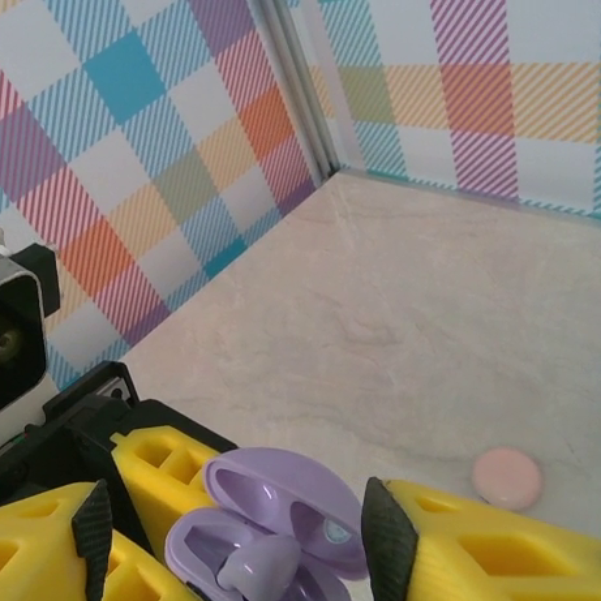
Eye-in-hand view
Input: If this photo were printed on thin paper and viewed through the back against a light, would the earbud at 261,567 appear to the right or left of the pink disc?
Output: right
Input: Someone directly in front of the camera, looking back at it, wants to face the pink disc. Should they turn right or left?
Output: left
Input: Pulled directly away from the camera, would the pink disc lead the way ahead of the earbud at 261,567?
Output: yes
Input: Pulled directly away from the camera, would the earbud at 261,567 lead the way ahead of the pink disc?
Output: no
